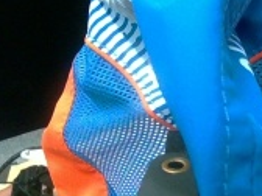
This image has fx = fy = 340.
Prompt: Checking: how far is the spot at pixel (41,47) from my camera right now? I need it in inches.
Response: 57.7 in

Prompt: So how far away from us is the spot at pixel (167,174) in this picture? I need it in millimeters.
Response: 74 mm

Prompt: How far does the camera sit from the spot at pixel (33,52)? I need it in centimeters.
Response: 146.7 cm

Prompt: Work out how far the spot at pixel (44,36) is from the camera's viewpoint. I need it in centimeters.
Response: 144.9 cm

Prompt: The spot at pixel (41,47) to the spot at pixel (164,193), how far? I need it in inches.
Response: 57.6 in

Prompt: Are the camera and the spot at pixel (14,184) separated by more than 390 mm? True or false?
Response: true

